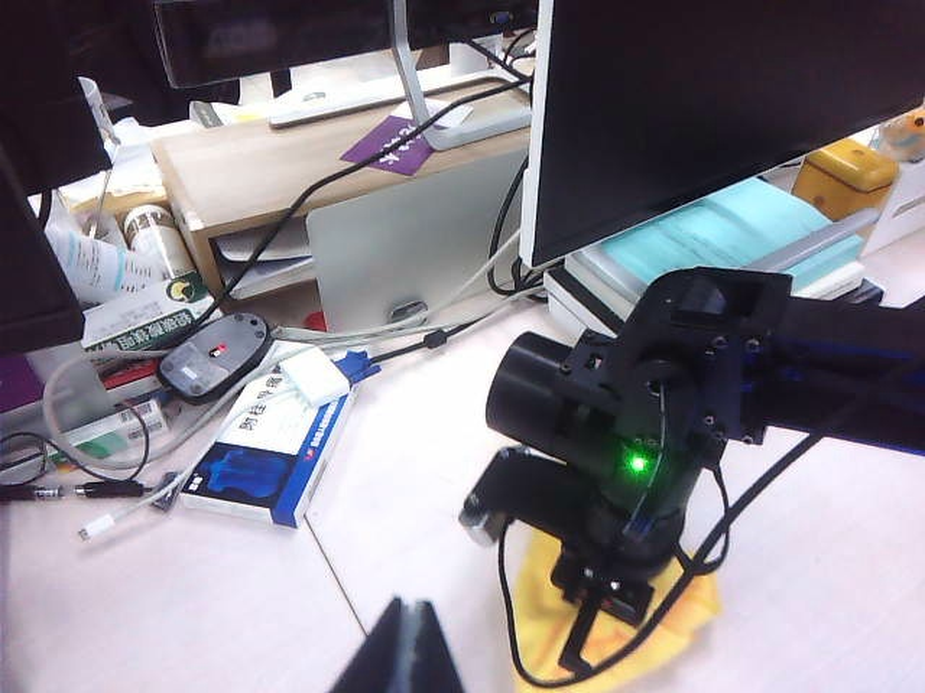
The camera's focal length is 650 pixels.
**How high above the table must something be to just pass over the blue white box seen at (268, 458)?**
0.024 metres.

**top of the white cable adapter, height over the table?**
0.038 metres.

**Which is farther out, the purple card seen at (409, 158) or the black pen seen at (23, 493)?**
The purple card.

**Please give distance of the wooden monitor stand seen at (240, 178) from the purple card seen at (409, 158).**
0.176 metres.

